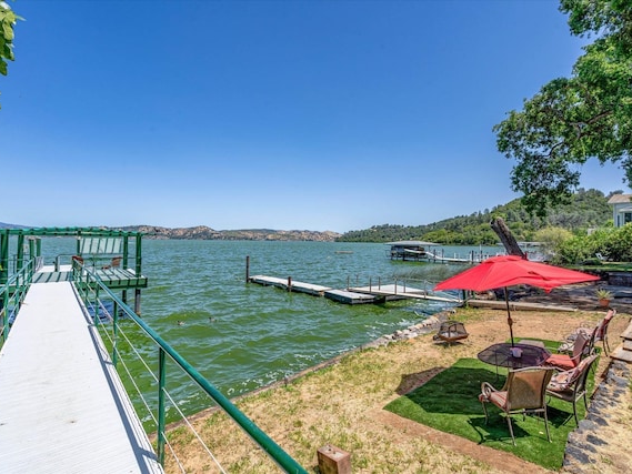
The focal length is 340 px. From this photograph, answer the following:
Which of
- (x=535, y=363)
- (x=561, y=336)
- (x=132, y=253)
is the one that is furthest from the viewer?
(x=132, y=253)

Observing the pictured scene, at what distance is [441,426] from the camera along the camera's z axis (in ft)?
15.1

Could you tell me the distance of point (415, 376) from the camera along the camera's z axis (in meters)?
6.62

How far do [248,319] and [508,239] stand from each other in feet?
45.0

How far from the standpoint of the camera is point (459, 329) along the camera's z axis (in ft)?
29.7

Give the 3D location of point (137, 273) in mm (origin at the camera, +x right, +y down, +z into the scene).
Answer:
(-8191, 1680, 15919)

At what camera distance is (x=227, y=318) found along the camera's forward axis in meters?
16.3

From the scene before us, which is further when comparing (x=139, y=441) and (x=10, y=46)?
(x=139, y=441)

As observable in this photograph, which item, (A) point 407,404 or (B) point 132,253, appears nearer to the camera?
(A) point 407,404

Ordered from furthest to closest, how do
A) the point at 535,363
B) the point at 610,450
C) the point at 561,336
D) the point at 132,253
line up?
the point at 132,253 > the point at 561,336 > the point at 535,363 > the point at 610,450

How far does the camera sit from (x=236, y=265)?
4641 centimetres

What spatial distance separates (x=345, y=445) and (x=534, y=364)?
10.4 ft

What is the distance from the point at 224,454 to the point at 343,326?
1048 centimetres

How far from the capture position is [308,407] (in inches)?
225

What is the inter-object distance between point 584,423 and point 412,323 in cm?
1087

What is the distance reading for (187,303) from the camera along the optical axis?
19.5 meters

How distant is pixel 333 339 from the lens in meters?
12.9

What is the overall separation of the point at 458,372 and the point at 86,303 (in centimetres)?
848

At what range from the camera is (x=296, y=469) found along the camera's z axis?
1120mm

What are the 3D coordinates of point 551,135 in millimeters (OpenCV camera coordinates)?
(11442, -4911, 16584)

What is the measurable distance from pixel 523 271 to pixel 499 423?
2173 mm

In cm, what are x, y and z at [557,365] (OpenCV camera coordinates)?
(387, 207, 548)

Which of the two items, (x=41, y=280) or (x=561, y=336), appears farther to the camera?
(x=41, y=280)
